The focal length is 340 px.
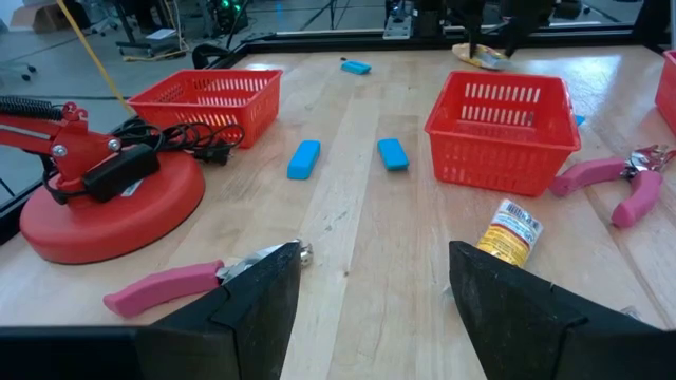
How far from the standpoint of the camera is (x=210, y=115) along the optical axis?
0.367 meters

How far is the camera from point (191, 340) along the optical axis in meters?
0.044

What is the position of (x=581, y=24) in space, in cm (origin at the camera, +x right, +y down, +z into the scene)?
(45.4, -32.0, 63.8)

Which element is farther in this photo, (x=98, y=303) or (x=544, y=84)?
(x=544, y=84)

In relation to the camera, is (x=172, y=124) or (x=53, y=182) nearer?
(x=53, y=182)

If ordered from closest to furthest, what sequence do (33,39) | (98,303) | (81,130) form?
(98,303), (81,130), (33,39)

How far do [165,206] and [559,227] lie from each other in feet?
1.043

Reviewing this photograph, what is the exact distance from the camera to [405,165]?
32.8 centimetres

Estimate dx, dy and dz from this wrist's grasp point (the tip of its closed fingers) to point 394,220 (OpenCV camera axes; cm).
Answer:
(3.4, 0.2, 17.4)

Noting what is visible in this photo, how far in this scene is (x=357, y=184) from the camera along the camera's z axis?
1.070 ft

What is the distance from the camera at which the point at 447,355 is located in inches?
7.56

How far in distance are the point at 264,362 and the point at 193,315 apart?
0.021m

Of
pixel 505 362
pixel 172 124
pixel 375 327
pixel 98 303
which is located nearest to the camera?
pixel 505 362

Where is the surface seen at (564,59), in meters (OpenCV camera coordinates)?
(0.371, -0.224, 0.562)

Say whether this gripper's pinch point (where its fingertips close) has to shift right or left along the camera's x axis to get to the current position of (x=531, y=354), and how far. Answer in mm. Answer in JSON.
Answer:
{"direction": "right", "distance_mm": 28}

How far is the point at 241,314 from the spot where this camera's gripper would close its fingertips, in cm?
5.5

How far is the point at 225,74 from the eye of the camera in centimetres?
45.1

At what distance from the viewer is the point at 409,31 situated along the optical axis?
2.202 ft

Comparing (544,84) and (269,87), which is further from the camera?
(269,87)

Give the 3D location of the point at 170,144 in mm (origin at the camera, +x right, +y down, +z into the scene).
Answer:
(-168, -50, 336)

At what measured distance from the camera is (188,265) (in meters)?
0.259

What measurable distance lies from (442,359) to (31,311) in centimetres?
27.6

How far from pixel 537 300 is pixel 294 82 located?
1.787 ft

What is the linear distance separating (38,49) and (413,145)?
5.704 m

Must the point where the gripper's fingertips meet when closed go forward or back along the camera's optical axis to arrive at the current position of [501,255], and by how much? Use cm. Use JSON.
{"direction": "forward", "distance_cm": 10.7}

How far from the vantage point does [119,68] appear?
3.695m

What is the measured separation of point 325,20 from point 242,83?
4006 millimetres
